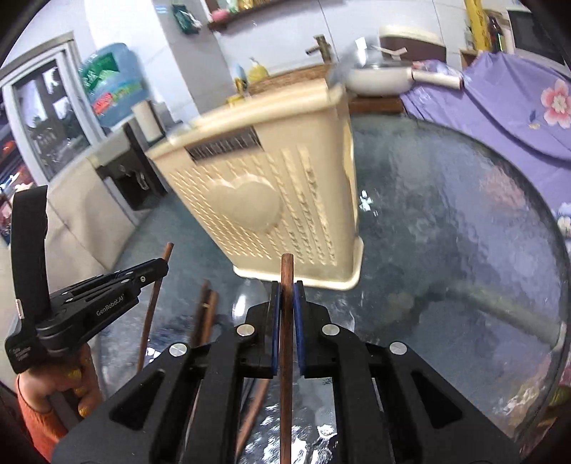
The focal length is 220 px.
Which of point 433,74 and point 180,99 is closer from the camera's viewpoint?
point 433,74

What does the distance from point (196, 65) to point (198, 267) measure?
38.77 inches

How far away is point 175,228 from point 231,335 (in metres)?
0.34

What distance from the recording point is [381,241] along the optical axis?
0.21 m

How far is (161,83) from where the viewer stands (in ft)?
2.33

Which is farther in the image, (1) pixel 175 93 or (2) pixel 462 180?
(1) pixel 175 93

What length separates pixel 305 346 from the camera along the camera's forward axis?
2.82 inches

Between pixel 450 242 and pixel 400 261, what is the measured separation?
6.2 cm

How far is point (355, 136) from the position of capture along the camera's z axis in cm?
41.1

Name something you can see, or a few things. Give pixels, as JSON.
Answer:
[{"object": "orange sleeve", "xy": [39, 423]}, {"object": "purple flowered cloth", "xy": [517, 107]}]

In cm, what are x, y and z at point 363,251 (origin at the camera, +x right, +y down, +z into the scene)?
(7.8, 2.1, 20.9)

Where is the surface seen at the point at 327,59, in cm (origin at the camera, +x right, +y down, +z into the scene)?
(19.5, -79.6, 78.5)

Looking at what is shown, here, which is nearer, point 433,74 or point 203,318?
point 203,318

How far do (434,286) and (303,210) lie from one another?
138 mm

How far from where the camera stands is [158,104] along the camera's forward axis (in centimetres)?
76.5

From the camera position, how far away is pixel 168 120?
2.698 ft

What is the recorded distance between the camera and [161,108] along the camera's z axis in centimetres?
77.2

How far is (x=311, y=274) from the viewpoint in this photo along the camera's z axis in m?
0.19
